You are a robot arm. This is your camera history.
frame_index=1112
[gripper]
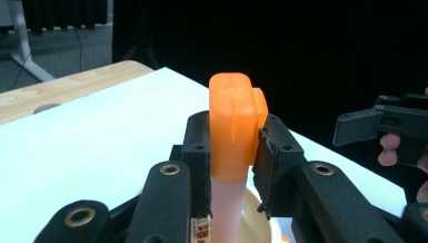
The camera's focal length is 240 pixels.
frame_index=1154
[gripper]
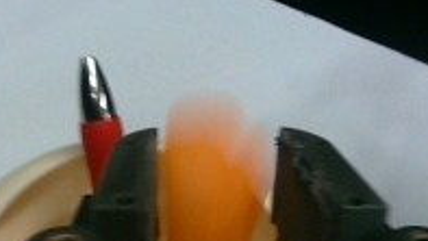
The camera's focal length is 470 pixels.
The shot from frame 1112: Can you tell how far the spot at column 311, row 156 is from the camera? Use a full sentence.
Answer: Looking through the camera, the spot at column 311, row 156 is about 407 mm away.
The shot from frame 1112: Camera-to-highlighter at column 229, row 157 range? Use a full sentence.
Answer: In camera coordinates, the highlighter at column 229, row 157 has a depth of 96 mm.
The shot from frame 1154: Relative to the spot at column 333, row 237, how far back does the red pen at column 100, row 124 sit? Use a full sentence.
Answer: Subtracting the depth of the spot at column 333, row 237 from that of the red pen at column 100, row 124 gives 54 mm.
